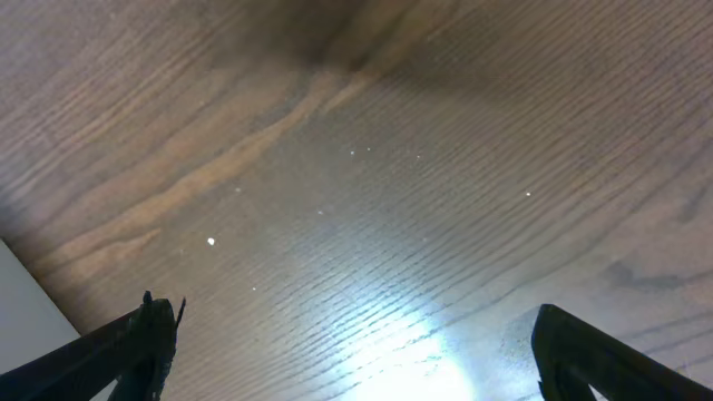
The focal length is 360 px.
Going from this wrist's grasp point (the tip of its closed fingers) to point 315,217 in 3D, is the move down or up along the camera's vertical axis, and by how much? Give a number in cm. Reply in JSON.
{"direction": "up", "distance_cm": 2.2}

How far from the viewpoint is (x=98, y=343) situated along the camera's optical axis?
0.07m

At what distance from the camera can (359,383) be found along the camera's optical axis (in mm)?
253

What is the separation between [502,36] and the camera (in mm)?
217

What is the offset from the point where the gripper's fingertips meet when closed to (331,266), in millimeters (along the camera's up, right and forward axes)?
(-11, -14, 150)

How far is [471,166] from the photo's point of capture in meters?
0.23

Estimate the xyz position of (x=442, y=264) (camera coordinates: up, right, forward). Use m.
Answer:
(-0.043, 0.059, 0.237)

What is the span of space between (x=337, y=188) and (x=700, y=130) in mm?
221

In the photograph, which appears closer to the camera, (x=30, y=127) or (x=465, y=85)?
(x=465, y=85)

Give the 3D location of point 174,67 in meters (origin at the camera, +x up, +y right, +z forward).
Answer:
(0.087, -0.119, 0.238)

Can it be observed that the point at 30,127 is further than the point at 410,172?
Yes

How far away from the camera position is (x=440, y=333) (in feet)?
0.80

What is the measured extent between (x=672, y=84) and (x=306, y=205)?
23.3cm

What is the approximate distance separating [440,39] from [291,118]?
0.10 meters

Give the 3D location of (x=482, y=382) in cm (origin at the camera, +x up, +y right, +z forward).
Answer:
(-12.6, 8.9, 24.5)

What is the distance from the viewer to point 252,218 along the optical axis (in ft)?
0.81

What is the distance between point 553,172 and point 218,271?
0.756 feet

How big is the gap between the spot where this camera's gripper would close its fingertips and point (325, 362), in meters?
0.18

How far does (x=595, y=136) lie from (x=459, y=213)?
9.4 cm

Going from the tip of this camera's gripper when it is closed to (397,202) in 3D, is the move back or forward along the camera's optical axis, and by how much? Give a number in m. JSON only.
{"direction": "forward", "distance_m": 0.140}

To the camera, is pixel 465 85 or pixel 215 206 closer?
pixel 465 85

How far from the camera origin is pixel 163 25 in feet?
0.77

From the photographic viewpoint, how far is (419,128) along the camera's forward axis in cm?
22.8

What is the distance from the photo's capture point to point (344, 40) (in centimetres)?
22.6

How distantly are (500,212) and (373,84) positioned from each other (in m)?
0.11
